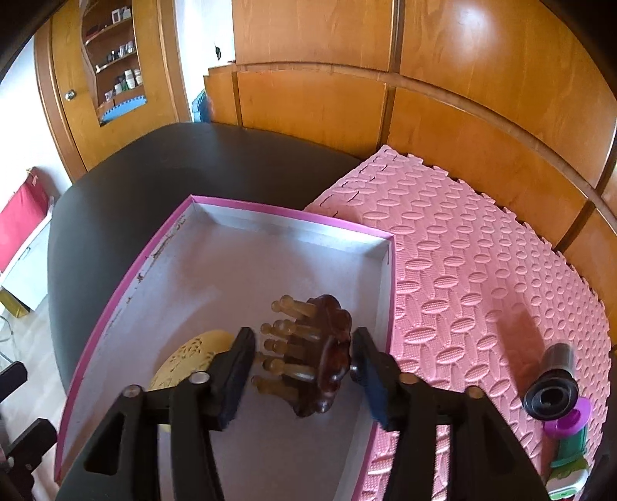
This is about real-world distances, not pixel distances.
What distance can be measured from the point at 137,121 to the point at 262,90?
143.1 centimetres

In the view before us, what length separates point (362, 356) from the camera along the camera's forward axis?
0.09 m

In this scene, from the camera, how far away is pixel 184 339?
147mm

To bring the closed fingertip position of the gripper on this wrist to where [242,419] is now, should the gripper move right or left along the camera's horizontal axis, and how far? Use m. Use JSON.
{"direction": "left", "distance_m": 0.038}

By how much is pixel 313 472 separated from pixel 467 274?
21.1 cm

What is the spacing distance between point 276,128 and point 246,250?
0.42 metres

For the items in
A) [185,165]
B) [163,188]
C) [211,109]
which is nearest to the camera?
[163,188]

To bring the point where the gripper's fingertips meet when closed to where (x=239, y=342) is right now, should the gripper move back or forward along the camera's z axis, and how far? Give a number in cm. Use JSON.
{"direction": "back", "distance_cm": 3.1}

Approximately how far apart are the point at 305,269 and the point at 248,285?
0.149 ft

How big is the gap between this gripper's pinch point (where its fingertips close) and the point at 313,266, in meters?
0.07

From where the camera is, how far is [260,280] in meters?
0.18

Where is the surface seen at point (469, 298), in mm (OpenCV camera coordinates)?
(149, 27, 175)

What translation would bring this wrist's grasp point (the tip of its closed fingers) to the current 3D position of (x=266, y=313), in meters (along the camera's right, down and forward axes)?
(-0.027, -0.005, 0.033)

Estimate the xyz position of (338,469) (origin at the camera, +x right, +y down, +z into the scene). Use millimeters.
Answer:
(20, 117, 101)

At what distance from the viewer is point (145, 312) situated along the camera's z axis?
15.7cm

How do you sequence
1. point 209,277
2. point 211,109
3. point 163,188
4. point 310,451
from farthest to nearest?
point 211,109, point 163,188, point 209,277, point 310,451

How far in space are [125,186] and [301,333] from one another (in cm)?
48.7

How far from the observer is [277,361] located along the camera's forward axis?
97mm

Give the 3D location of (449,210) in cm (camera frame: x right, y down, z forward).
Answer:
(17.9, -7.2, 24.7)

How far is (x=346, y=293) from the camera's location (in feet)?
0.57

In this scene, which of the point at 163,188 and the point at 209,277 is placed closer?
the point at 209,277

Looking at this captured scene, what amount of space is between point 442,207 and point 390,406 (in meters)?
0.26

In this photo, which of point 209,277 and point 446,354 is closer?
point 446,354

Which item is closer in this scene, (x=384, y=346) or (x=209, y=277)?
(x=384, y=346)

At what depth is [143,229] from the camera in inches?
10.51

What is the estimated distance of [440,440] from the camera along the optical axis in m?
0.11

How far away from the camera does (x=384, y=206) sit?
0.24m
